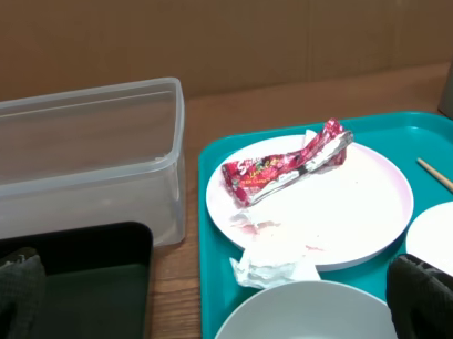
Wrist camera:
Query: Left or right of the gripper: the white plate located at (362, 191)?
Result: right
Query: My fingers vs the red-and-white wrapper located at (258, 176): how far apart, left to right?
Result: right 1.6 inches
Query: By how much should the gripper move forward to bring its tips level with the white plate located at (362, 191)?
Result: about 8.7 inches
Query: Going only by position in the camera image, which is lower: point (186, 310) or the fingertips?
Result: point (186, 310)
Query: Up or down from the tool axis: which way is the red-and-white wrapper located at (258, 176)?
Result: down
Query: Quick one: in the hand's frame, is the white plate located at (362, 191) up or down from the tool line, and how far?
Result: down 4.9 inches
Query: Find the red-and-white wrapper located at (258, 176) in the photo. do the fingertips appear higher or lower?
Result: lower
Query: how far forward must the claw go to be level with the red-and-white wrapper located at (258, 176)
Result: about 9.0 inches
